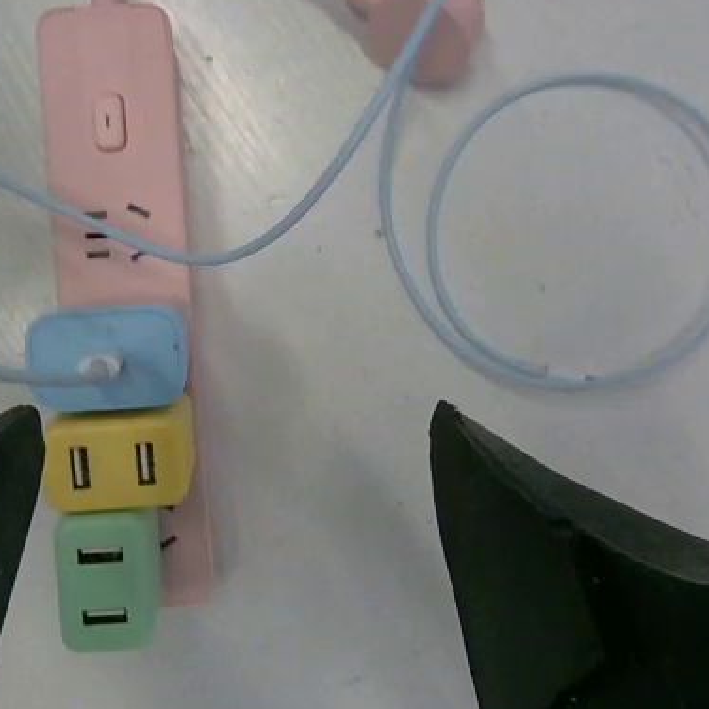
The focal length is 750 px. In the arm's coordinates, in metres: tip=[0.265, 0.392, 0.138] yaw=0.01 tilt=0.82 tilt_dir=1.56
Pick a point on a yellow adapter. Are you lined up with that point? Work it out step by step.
Yellow adapter: pixel (119, 459)
Going straight down, the gripper lands at: (240, 363)
Error right in the image ≈ -0.032 m
Error up in the image ≈ -0.020 m
Image right, in the arm's axes = (cos(yaw), sin(yaw)) = (cos(0.01), sin(0.01)) = (1.000, 0.010)
Image up, in the arm's axes = (-sin(yaw), cos(yaw)) = (-0.010, 1.000)
Move = error right · image right + error up · image up = -0.032 · (1.000, 0.010) + (-0.020) · (-0.010, 1.000) = (-0.032, -0.020) m
New position = tip + move = (0.265, 0.392) + (-0.032, -0.020) = (0.233, 0.372) m
Distance to move = √((-0.032)² + (-0.020)²) = 0.038 m
Lined up (within 0.02 m)? 0.038 ≥ 0.02, so no
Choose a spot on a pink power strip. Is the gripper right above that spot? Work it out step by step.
Pink power strip: pixel (106, 57)
Going straight down, the gripper lands at: (240, 363)
Error right in the image ≈ -0.042 m
Error up in the image ≈ 0.101 m
Image right, in the arm's axes = (cos(yaw), sin(yaw)) = (cos(0.01), sin(0.01)) = (1.000, 0.010)
Image up, in the arm's axes = (-sin(yaw), cos(yaw)) = (-0.010, 1.000)
Move = error right · image right + error up · image up = -0.042 · (1.000, 0.010) + 0.101 · (-0.010, 1.000) = (-0.043, 0.101) m
New position = tip + move = (0.265, 0.392) + (-0.043, 0.101) = (0.222, 0.493) m
Distance to move = √((-0.043)² + 0.101²) = 0.110 m
Lined up (within 0.02 m)? 0.110 ≥ 0.02, so no
